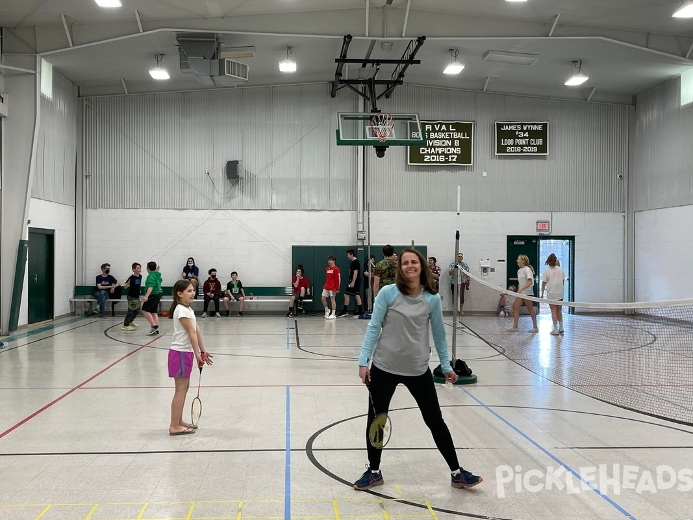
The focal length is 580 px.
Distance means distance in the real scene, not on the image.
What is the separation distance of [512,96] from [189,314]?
17372 millimetres

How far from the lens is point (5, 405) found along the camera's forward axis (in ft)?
24.1

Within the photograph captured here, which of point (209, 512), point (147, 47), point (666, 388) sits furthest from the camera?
point (147, 47)

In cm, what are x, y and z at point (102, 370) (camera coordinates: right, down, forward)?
(-405, 184, 967)

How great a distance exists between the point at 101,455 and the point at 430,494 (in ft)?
10.2

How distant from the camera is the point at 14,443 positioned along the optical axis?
5844mm

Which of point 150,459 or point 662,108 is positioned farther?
point 662,108

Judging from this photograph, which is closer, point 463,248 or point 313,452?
point 313,452

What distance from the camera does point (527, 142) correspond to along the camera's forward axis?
20481 mm

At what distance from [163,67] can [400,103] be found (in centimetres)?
785

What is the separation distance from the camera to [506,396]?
8.01 meters

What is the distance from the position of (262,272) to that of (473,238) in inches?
292

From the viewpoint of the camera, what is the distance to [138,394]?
8031mm

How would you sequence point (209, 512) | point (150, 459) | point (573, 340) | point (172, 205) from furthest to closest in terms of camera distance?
point (172, 205)
point (573, 340)
point (150, 459)
point (209, 512)

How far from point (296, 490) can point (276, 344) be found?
8315 millimetres

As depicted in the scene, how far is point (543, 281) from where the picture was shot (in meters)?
14.3

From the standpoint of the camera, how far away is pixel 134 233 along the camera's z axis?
1956 centimetres

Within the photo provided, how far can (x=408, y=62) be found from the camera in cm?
1609

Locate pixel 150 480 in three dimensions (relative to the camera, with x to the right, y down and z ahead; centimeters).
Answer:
(-165, 186, 490)

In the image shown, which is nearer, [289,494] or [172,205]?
[289,494]

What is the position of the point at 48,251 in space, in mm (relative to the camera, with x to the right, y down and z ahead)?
(-8822, -259, 17175)

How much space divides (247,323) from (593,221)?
491 inches

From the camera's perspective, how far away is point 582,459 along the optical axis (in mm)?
5484
